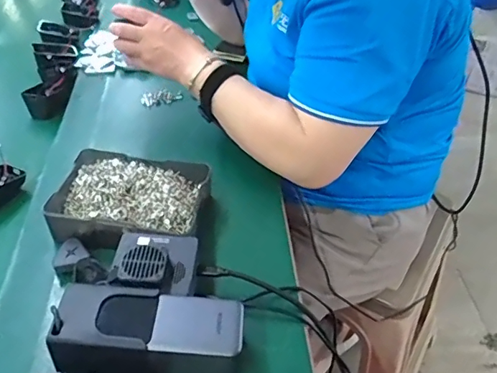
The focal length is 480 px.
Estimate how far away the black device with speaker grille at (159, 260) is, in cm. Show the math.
Endpoints: (111, 265), (196, 265)
Actual size ~ 8.0 cm
Size in pixels = 196 - 111 = 85 px
Depth = focal length * actual size / size in pixels = 480 * 8.0 / 85 = 45.2 cm
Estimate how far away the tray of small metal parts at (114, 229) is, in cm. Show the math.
Endpoints: (50, 196), (197, 215)
Actual size ~ 16.7 cm
Size in pixels = sqrt((197 - 50)**2 + (215 - 196)**2) = 148 px
Depth = focal length * actual size / size in pixels = 480 * 16.7 / 148 = 54.2 cm
